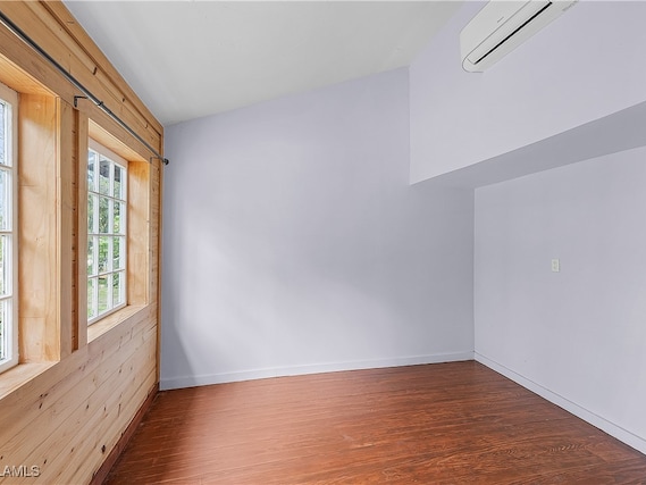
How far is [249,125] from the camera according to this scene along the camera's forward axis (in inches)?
126

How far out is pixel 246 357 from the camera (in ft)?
10.5

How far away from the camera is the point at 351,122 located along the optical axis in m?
3.44

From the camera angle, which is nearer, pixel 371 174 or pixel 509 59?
pixel 509 59

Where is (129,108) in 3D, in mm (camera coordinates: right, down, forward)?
(-1317, -915, 2230)

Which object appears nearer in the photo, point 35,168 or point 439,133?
point 35,168

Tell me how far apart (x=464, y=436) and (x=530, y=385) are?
3.84 feet

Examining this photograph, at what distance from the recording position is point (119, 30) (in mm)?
1624

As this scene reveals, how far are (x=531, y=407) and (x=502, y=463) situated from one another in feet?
3.05

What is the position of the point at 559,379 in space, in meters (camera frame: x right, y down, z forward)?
(1.99, 1.15, 2.73)

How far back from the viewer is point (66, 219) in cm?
150

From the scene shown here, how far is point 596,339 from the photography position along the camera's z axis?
95.7 inches

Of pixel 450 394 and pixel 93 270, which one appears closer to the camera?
pixel 93 270

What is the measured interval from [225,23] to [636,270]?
3042mm

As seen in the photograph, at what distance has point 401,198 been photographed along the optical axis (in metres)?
3.59

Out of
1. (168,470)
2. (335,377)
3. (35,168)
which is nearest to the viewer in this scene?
(35,168)

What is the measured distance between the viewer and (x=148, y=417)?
2.54m

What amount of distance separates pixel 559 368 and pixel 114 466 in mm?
3349

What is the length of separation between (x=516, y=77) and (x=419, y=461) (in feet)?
8.33

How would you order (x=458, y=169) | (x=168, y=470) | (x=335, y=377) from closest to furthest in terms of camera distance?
1. (x=168, y=470)
2. (x=458, y=169)
3. (x=335, y=377)

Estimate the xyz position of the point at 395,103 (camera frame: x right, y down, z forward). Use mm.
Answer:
(791, -1505, 3530)

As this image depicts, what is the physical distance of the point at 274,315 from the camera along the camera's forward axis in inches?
128

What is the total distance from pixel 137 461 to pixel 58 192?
5.52 feet
